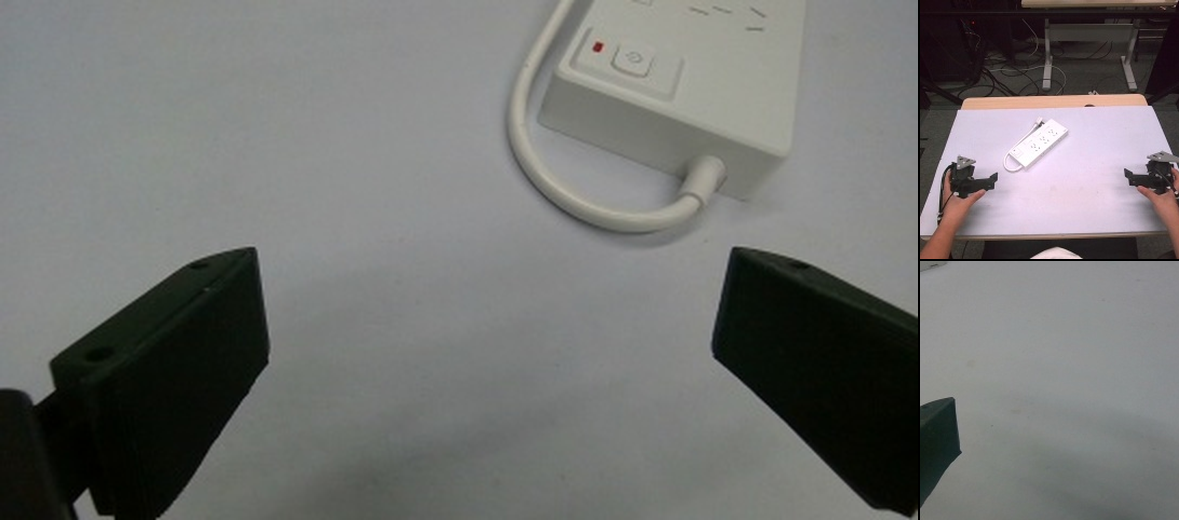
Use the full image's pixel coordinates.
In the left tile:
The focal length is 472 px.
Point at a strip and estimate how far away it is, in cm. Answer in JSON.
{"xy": [694, 87], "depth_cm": 17.1}
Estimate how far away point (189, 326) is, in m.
0.068
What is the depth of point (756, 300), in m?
0.084
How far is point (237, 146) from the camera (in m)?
0.172
